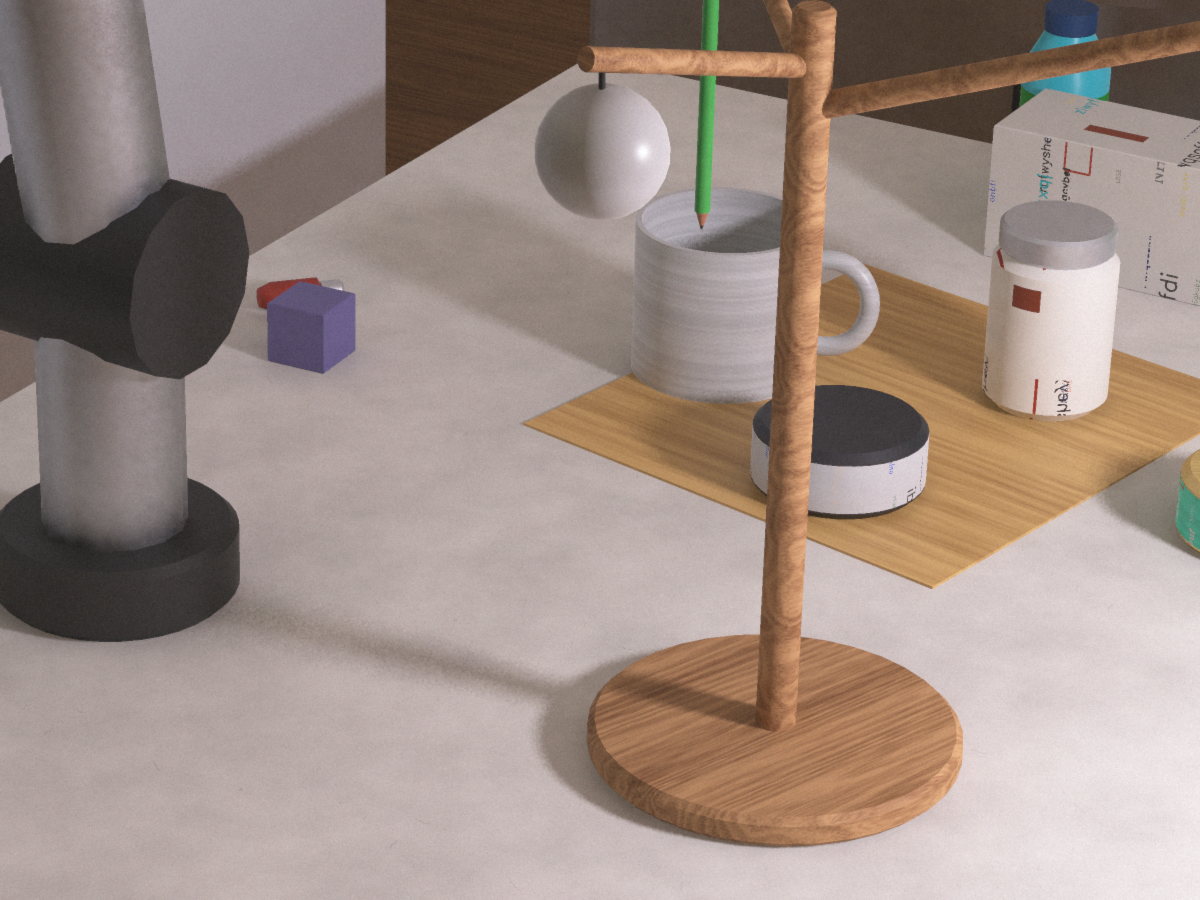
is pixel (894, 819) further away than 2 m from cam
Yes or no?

no

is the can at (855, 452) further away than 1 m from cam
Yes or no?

yes

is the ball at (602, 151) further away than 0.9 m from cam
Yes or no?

yes

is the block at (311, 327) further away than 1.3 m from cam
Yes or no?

yes

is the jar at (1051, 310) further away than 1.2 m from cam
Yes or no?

yes

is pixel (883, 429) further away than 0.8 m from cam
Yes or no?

yes

